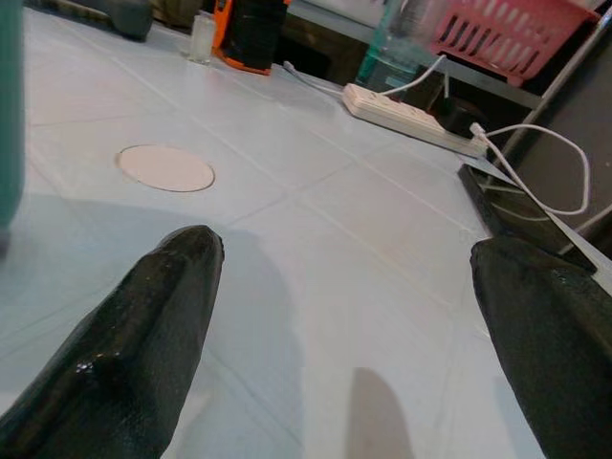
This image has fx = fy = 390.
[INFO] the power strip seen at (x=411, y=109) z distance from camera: 50cm
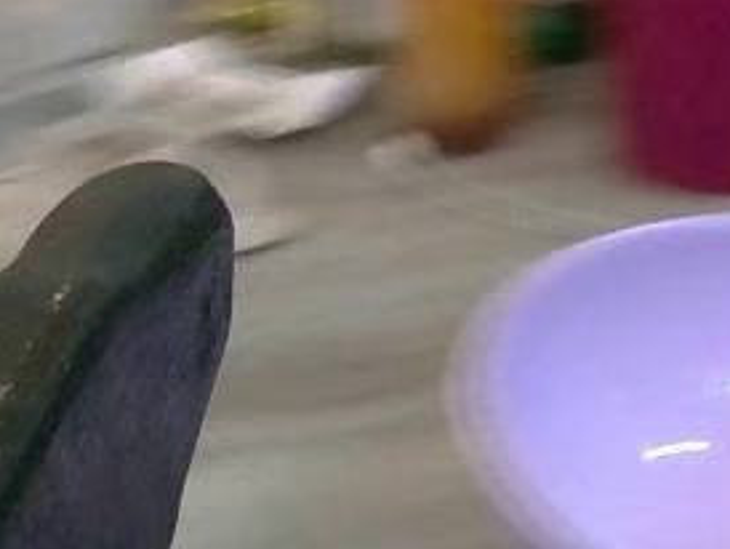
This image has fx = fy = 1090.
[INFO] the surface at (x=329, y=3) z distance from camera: 60cm
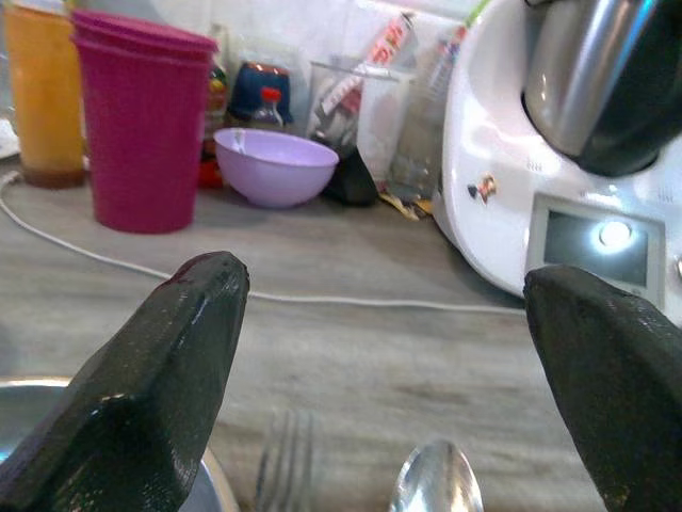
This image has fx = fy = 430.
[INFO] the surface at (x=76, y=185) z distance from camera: 44cm
